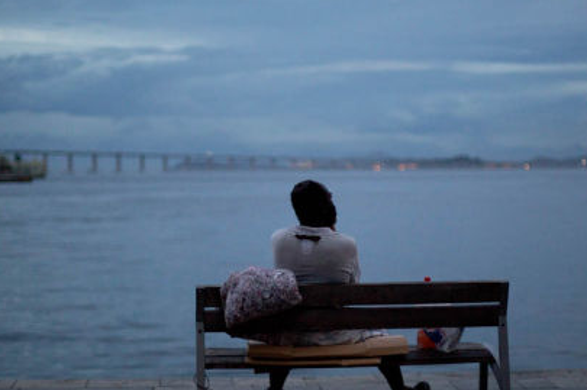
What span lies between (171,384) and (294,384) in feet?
3.11

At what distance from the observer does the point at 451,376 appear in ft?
26.3

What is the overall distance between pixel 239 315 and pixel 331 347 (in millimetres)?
673

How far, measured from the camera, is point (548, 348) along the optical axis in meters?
17.4

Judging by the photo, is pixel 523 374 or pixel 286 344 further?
pixel 523 374

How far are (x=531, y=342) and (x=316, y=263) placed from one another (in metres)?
12.7

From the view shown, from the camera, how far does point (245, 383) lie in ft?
26.1

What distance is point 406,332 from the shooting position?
16.9 metres

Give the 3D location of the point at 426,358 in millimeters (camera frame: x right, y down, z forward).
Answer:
(830, 1020, 6237)

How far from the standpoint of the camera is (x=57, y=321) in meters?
20.5

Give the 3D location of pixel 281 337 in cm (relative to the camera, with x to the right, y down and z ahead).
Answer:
(-7, 87, 614)

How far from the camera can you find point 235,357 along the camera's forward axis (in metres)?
6.11

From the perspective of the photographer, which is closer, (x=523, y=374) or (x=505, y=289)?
(x=505, y=289)

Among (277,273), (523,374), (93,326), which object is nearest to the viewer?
(277,273)

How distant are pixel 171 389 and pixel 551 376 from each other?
2982 millimetres

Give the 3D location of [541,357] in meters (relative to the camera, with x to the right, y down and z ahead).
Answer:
(4.09, 2.68, 16.46)

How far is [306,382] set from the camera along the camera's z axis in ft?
26.0

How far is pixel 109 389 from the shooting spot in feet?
24.9

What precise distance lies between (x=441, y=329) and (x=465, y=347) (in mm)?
356

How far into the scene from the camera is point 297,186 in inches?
244

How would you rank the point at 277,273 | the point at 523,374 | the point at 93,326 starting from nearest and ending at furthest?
the point at 277,273
the point at 523,374
the point at 93,326

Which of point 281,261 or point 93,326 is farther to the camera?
point 93,326

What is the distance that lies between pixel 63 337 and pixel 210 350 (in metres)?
12.8
